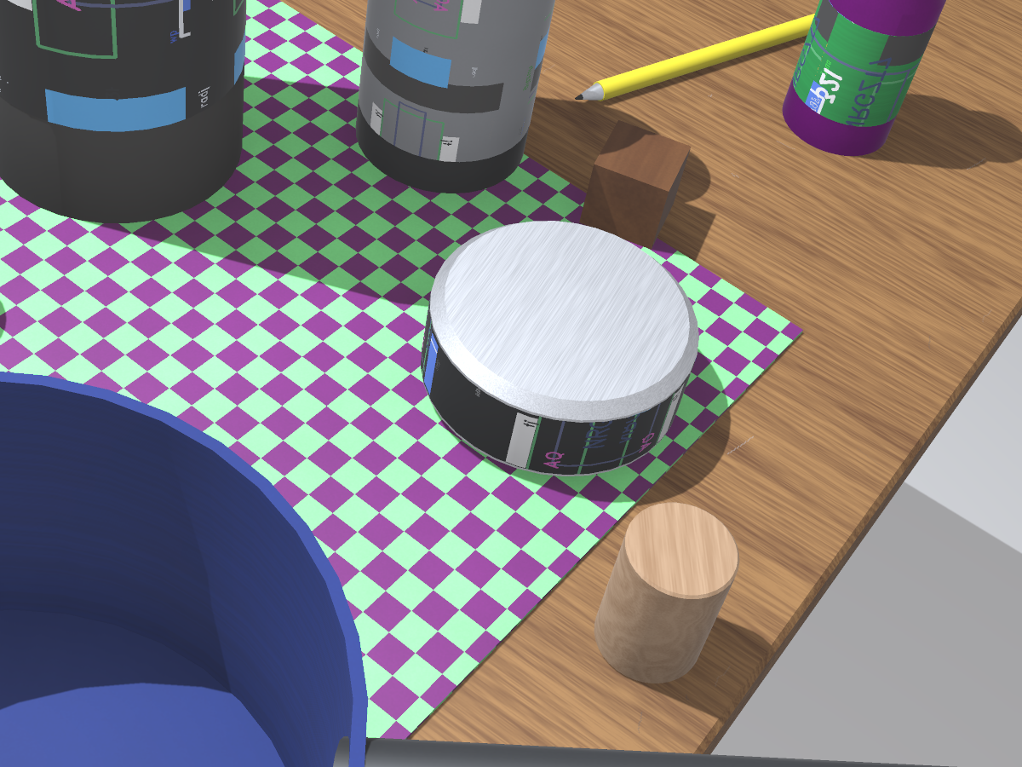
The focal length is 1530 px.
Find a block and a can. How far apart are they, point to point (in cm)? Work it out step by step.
Block: at (634, 184), depth: about 53.2 cm
Can: at (557, 348), depth: about 46.2 cm
Difference across the image: about 6.5 cm
Depth difference = 53.2 - 46.2 = 7.0 cm
Straight-line distance = sqrt(difference across the image^2 + depth difference^2) = sqrt(6.5^2 + 7.0^2) = 9.6 cm
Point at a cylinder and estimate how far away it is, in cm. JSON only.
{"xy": [665, 591], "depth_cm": 40.0}
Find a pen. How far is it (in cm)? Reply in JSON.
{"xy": [697, 60], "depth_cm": 62.1}
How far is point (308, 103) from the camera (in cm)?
57.4
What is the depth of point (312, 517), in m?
0.45
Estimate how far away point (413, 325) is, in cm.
50.8
